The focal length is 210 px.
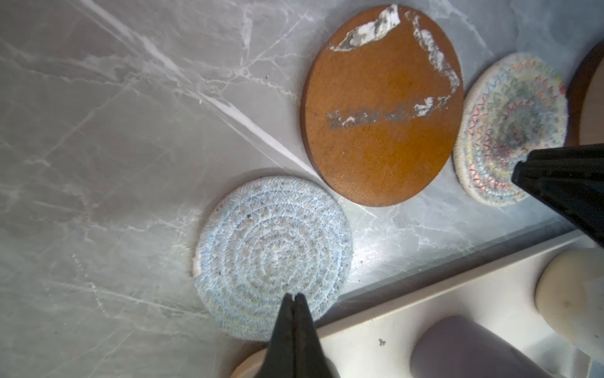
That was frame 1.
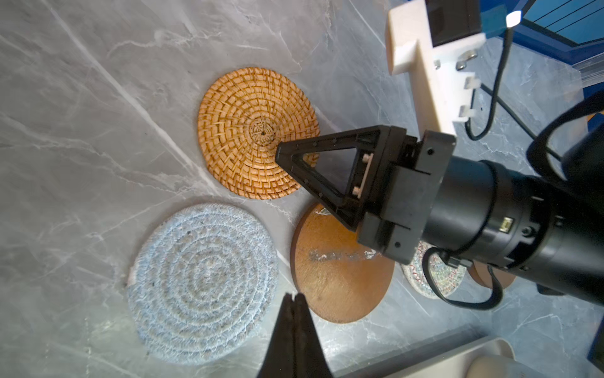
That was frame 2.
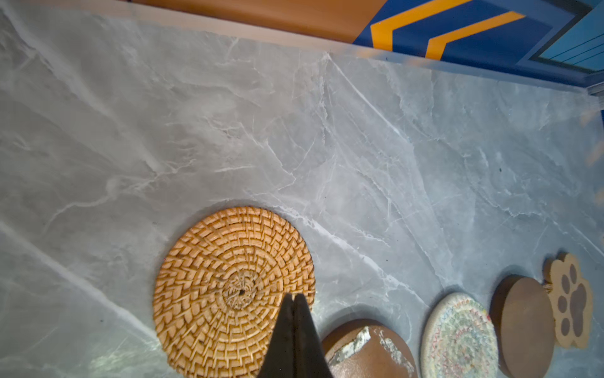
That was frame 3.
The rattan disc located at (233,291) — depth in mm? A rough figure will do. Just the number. 144
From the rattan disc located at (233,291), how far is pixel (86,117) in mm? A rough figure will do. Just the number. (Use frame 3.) 136
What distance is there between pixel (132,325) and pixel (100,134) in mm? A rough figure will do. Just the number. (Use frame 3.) 109
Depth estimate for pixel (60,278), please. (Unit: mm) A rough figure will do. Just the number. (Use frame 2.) 133
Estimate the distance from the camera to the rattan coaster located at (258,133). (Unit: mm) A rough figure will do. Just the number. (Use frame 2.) 180
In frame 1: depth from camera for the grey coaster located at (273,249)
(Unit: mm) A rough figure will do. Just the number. 136
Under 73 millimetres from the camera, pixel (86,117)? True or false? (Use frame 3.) false
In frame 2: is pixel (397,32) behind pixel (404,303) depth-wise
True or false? false
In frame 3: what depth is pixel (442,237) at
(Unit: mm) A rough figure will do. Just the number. 223
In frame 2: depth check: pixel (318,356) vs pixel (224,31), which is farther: pixel (224,31)
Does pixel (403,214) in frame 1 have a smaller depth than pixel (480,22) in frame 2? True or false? false
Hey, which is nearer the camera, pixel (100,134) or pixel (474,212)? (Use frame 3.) pixel (100,134)
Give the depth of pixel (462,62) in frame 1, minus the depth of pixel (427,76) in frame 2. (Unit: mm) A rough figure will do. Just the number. 24
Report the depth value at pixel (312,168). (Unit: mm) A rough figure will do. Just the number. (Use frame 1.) 138
